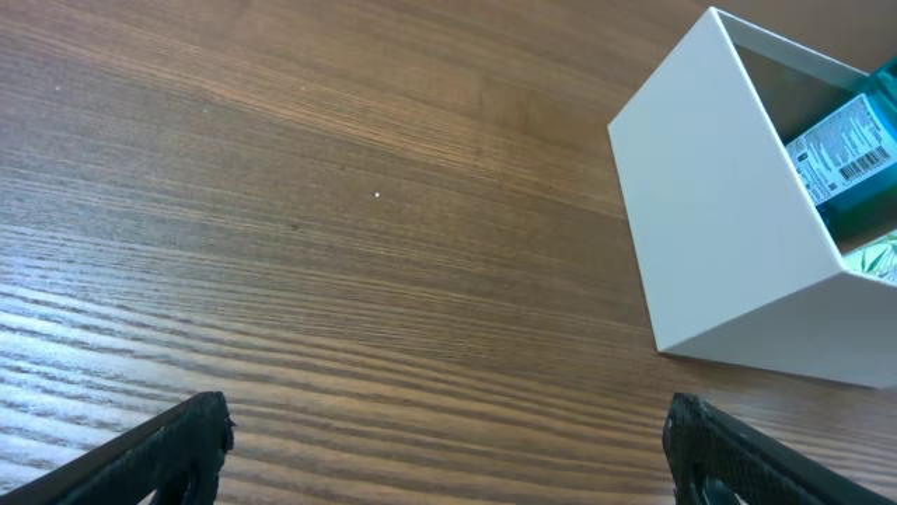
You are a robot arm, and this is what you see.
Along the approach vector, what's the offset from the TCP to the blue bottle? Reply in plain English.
Ignoring sideways offset, the blue bottle is ahead of the fingertips along the gripper's pointing direction by 231 mm.
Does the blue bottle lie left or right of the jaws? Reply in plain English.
The lateral correction needed for the blue bottle is to the right.
